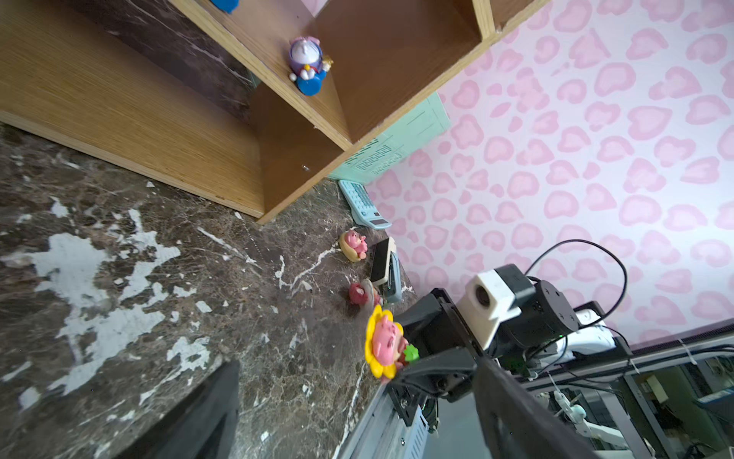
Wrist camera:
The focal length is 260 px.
* **the spot at pixel (378,350) camera range (inches):** 8.8
* **farther object (the spot at pixel (624,329) | the spot at pixel (393,76)):** spot at pixel (624,329)
* **farther one between the spot at pixel (449,362) and the spot at pixel (308,391):** spot at pixel (308,391)
